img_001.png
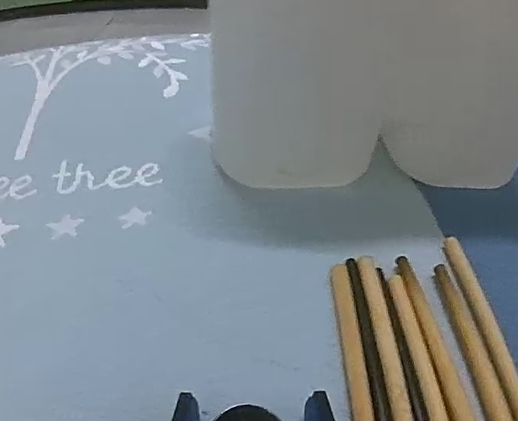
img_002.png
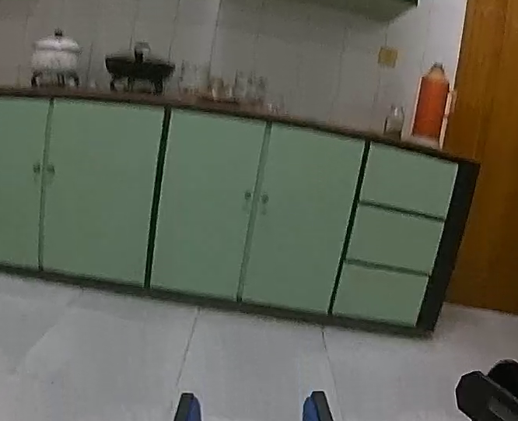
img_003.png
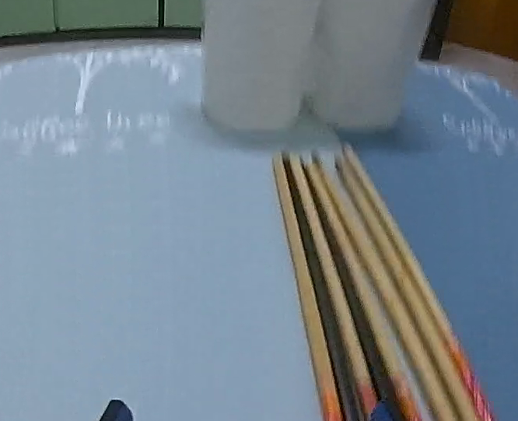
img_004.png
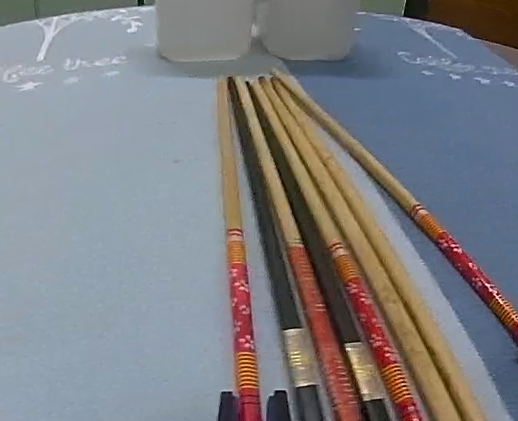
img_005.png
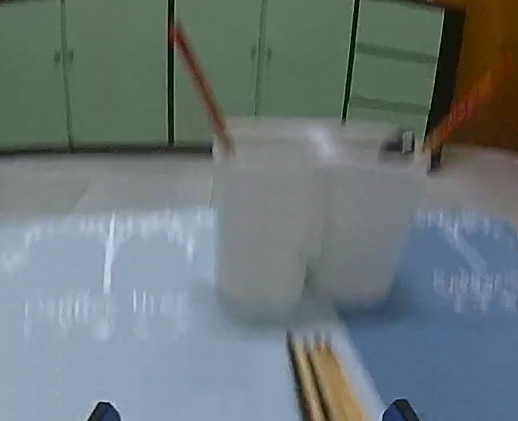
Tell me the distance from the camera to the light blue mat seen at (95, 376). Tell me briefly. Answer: About 10.9 inches from the camera.
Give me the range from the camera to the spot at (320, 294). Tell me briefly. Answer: The depth is 14.6 inches.
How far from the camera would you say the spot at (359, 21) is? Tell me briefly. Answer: Depth: 70.7 inches.
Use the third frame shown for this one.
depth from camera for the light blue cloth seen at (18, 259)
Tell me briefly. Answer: Roughly 8.0 inches from the viewpoint.
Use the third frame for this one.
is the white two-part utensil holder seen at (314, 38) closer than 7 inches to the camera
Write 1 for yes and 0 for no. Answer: 0
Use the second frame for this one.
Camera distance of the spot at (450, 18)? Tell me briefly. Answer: Approximately 82.6 inches.
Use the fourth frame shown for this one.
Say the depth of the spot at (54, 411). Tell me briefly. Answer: Maybe 4.6 inches.
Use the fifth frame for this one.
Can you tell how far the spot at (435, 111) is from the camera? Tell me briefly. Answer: 76.9 inches, roughly.
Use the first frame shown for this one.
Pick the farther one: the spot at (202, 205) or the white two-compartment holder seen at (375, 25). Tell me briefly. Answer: The spot at (202, 205) is the farther one.
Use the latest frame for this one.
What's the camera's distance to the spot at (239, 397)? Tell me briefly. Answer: 10.7 inches or so.
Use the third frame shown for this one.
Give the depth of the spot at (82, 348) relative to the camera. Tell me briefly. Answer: The spot at (82, 348) sits about 6.7 inches away.
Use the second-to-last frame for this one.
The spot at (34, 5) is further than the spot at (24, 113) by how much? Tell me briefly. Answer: Something like 60.2 inches.
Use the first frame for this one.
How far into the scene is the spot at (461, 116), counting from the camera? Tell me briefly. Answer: 6.9 inches from the camera.
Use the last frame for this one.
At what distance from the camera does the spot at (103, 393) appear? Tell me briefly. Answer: About 10.4 inches from the camera.
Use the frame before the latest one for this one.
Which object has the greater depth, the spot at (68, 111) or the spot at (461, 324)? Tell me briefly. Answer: The spot at (68, 111) lies farther out.
